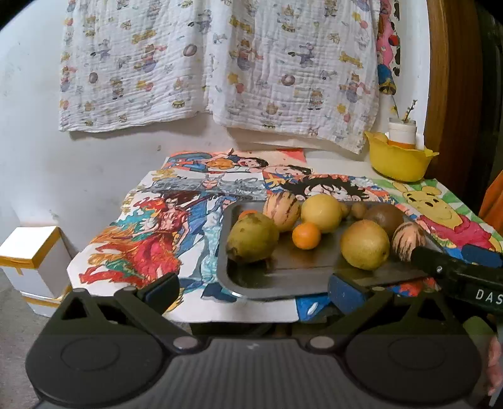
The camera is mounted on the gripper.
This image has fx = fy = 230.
If I add a logo on one half, which half makes it overlap the part of the yellow bowl @ (397, 158), right or left?
right

If a sheet were pulled sideways across the picture so it covered the brown kiwi @ (384, 216) before the green pear @ (252, 237), which side would it come from, right or left?
right

Would turning the camera to the right make the brown kiwi @ (384, 216) drift toward the edge of the frame?
no

If a crop mistakenly cut the part of the yellow bowl @ (397, 158) out of the photo, which half was kept, left or right?
left

